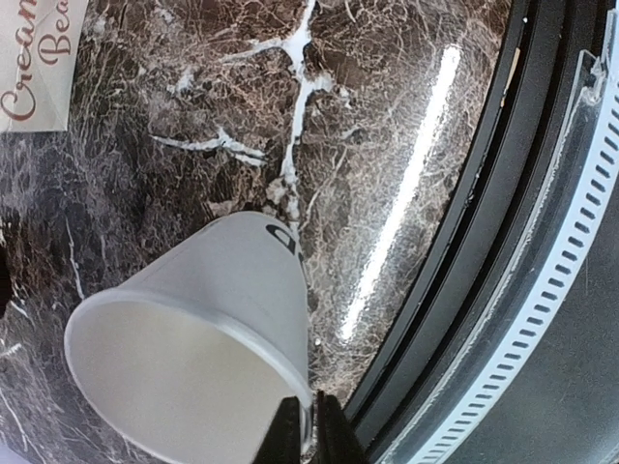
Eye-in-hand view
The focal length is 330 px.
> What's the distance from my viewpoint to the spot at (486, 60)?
154 mm, roughly.
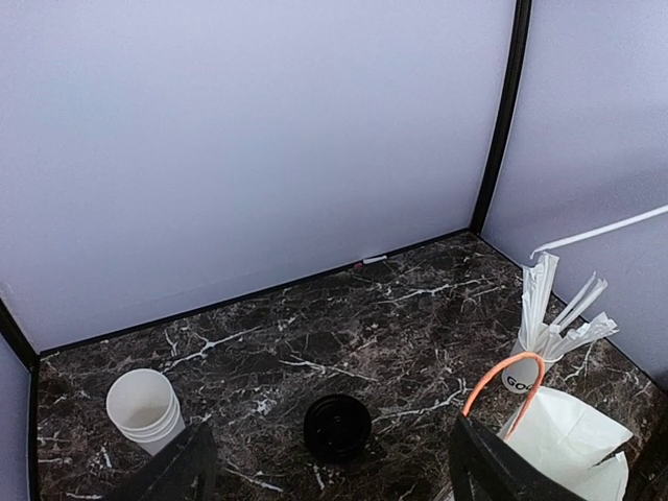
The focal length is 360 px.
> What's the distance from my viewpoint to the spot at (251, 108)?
545 mm, roughly.
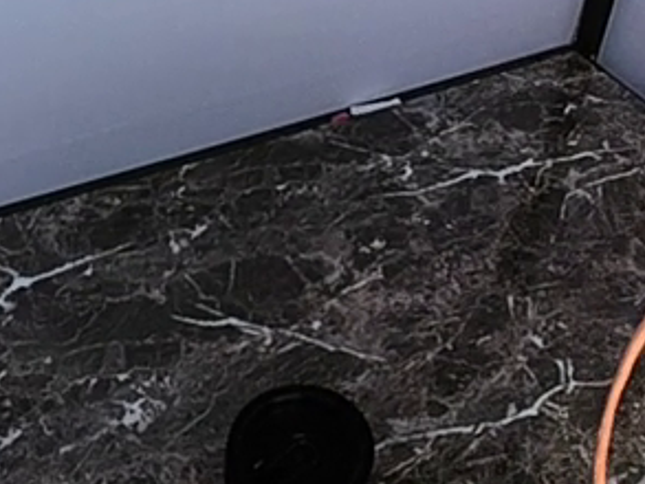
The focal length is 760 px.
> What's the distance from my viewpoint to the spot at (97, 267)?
616 mm, roughly.
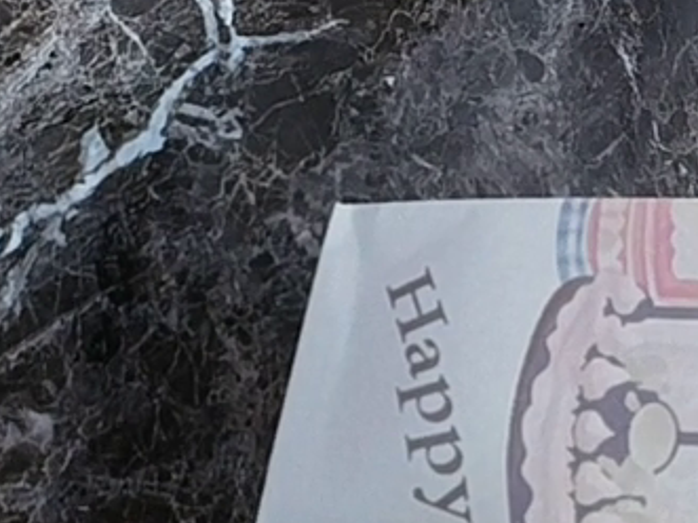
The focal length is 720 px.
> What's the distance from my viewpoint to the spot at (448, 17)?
275 mm, roughly.
